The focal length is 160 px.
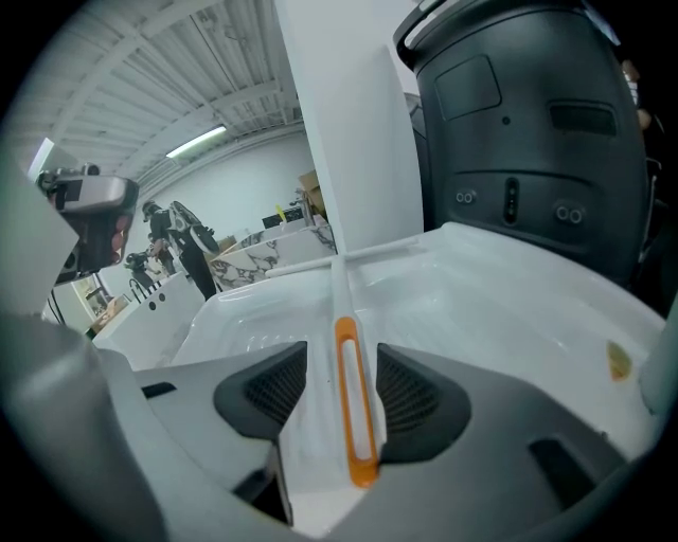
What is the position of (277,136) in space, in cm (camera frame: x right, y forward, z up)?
(-134.3, 289.7, 299.9)

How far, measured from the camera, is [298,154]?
3216 millimetres

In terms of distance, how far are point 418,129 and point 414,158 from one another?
42.2cm

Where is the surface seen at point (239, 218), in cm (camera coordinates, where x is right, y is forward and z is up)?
(-233.8, 344.4, 117.5)

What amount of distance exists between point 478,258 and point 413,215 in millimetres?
256

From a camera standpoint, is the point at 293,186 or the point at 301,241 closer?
the point at 301,241

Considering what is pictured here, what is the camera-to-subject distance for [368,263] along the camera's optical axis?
24.8cm

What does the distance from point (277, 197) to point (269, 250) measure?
3.517m

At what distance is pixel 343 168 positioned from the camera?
321mm

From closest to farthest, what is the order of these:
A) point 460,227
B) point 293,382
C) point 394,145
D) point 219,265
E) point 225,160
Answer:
1. point 293,382
2. point 460,227
3. point 394,145
4. point 219,265
5. point 225,160

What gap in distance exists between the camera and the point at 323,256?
0.572 m

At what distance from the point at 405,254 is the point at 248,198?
13.535ft

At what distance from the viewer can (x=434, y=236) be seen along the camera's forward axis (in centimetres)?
25.5

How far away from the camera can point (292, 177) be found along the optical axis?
3.368 meters

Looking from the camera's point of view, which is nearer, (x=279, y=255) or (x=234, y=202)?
(x=279, y=255)

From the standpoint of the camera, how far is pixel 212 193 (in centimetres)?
311.0

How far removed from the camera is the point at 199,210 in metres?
3.156
